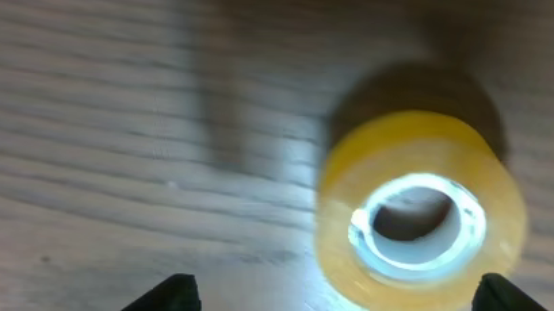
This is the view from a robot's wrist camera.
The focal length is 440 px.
At what distance from the camera does the point at [336, 231] appear (metres)?
0.114 metres

Depth order question: does the point at [270, 72] come after the point at [209, 294] going away from the camera? True or false?
false

Which sits closer to the camera, the point at [133, 119] or the point at [546, 15], in this frame?
the point at [546, 15]

Going by depth from the camera, is the point at [301, 37] the nearer one relative to the point at [45, 261]? True or false?
true

